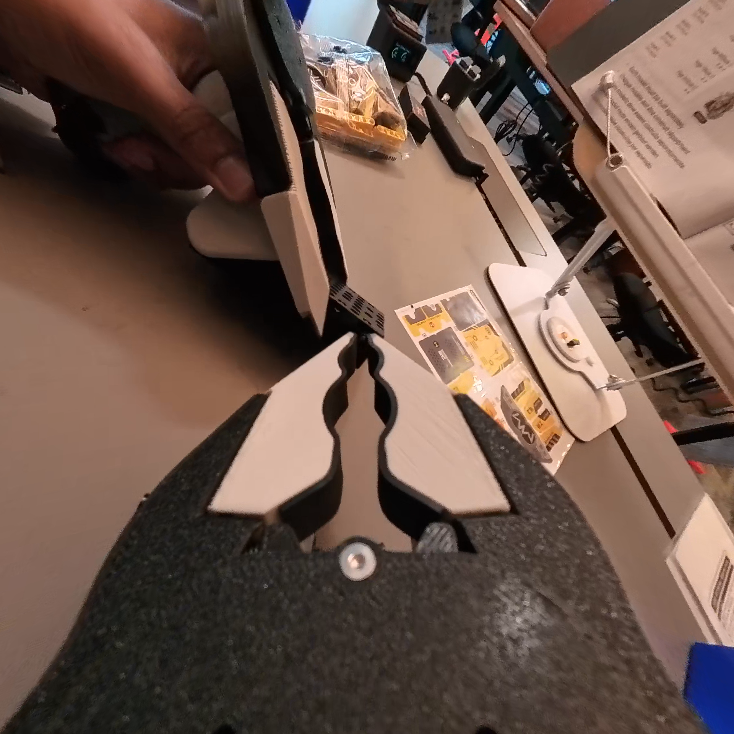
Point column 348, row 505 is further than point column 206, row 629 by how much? about 126 millimetres
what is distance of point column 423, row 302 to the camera about 282 millimetres
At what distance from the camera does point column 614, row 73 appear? about 267 millimetres
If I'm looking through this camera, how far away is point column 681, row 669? about 251 millimetres
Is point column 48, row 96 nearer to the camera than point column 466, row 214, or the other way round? point column 48, row 96
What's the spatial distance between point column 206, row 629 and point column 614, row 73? about 437 millimetres
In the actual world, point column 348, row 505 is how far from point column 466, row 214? about 391 millimetres
